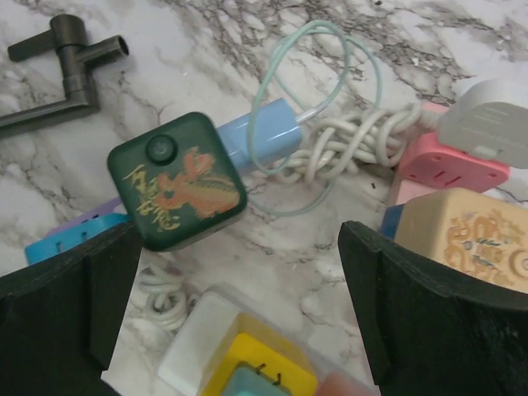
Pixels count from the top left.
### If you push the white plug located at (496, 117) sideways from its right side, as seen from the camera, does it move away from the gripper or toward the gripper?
toward the gripper

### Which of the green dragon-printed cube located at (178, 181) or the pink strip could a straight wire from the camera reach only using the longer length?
the pink strip

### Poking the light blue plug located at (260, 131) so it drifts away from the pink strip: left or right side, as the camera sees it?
right

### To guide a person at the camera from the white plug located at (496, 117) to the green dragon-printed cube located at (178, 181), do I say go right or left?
left

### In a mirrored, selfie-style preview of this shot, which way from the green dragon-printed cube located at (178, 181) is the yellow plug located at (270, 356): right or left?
left

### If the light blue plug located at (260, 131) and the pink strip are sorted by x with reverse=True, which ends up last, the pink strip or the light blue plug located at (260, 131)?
the light blue plug

